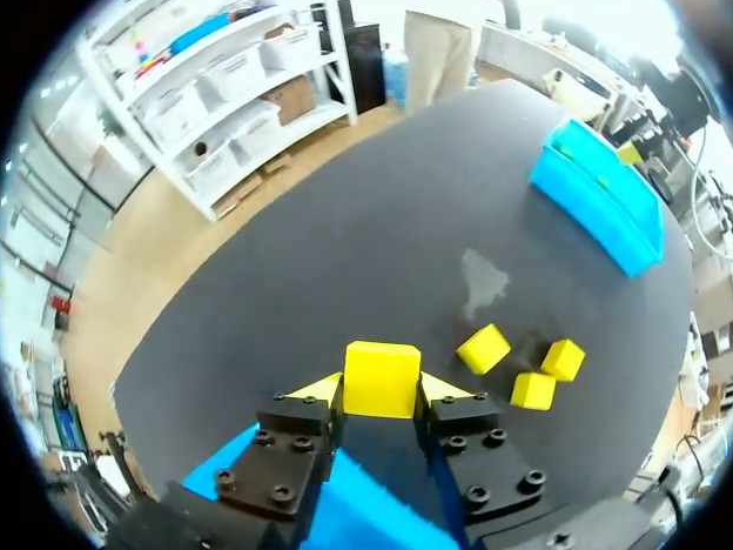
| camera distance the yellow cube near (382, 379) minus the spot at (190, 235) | -115.2 cm |
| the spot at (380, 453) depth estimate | 18.4 cm |
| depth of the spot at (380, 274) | 24.9 cm |
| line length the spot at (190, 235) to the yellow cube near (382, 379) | 162.8 cm |
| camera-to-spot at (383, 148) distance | 32.1 cm |
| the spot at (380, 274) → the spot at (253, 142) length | 127.8 cm |
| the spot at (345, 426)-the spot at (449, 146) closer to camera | the spot at (345, 426) |
